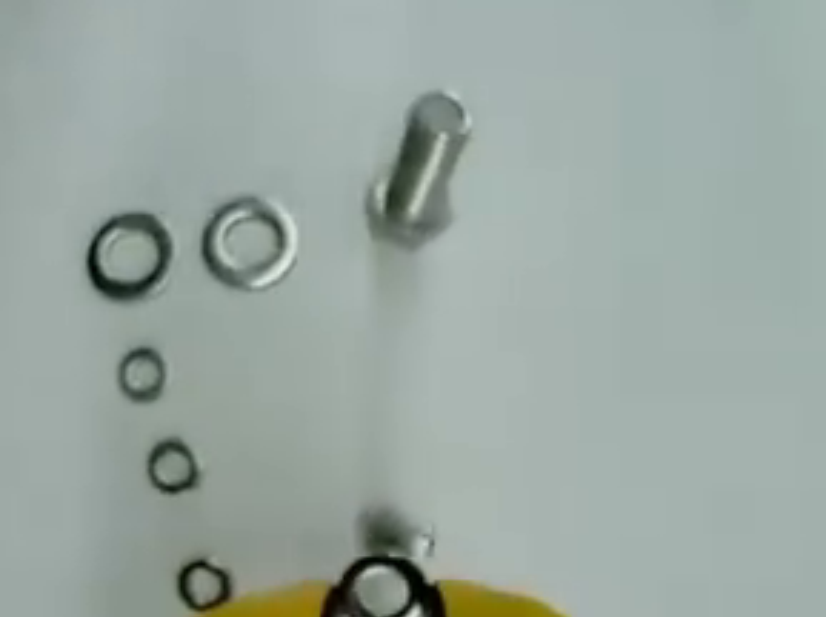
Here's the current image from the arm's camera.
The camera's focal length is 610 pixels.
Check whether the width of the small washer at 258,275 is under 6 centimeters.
yes

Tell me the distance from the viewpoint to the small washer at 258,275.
approx. 22 centimeters

